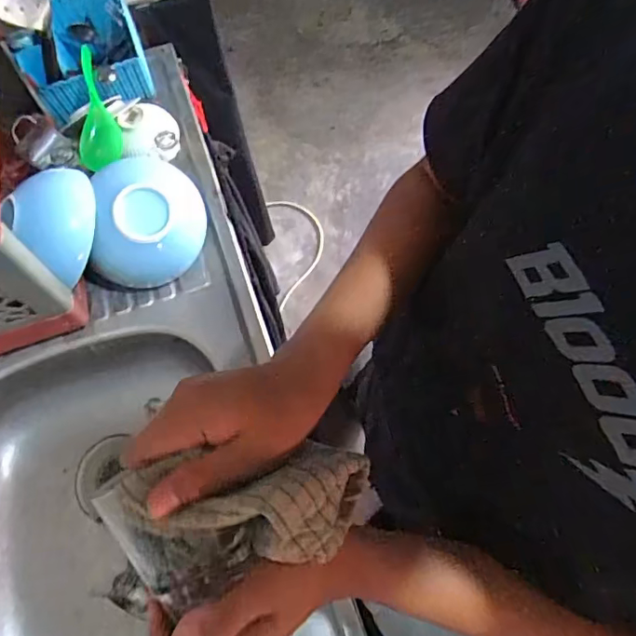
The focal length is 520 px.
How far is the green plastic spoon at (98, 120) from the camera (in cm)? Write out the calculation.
Opposite edges: (88, 47), (88, 171)
True size across the line of sight ≈ 17.8 cm
Apparent size = 171 − 47 = 124 px
Depth = focal length × true size / apparent size = 520 × 17.8 / 124 = 74.6 cm
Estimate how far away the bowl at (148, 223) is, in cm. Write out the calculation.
Opposite edges: (147, 155), (147, 290)
True size across the line of sight ≈ 18.0 cm
Apparent size = 290 − 155 = 135 px
Depth = focal length × true size / apparent size = 520 × 18.0 / 135 = 69.3 cm
